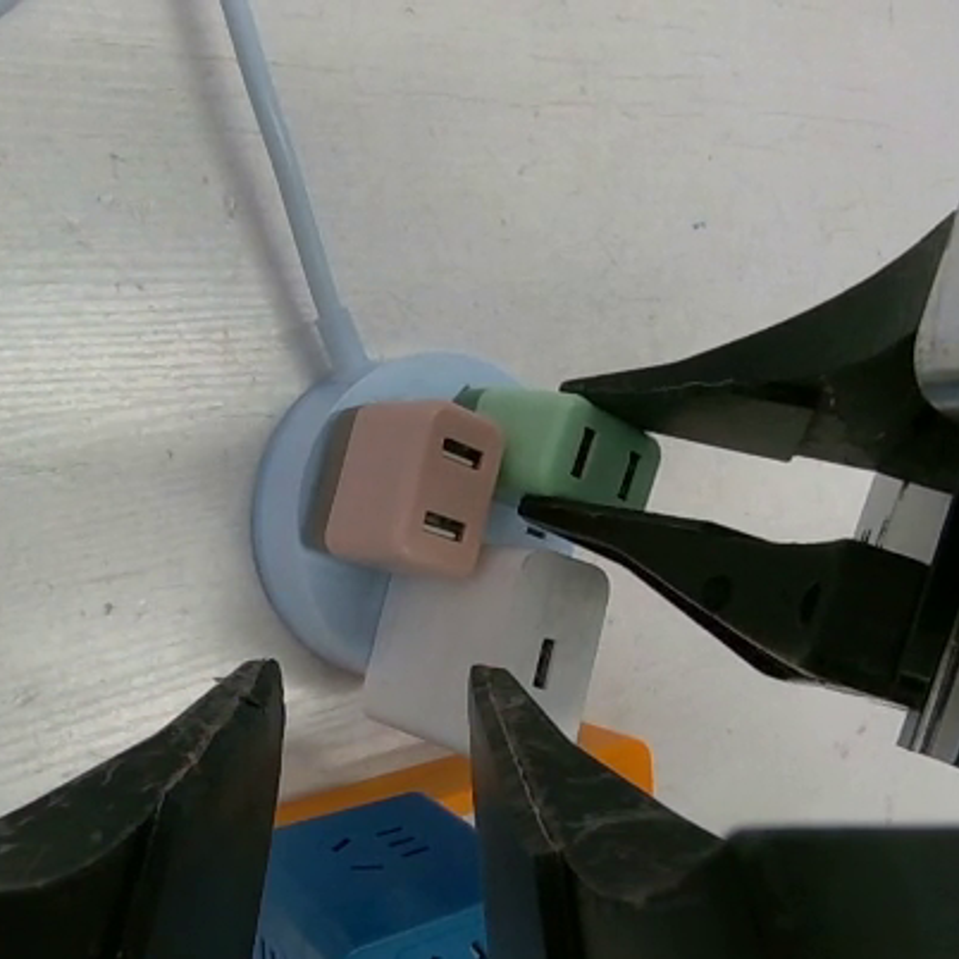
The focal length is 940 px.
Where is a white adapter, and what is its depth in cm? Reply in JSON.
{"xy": [528, 619], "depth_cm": 22.8}
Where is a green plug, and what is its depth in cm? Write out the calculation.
Pixel: (571, 452)
Edges: (550, 494), (564, 395)
Span in pixels = √((564 − 550)² + (494 − 395)²) = 100 px
Real span ≈ 2.4 cm
Depth = focal length × real span ÷ span in pixels = 940 × 2.4 ÷ 100 = 22.6 cm
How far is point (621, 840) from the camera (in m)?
0.078
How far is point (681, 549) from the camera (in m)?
0.191
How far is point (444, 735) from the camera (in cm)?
23.5
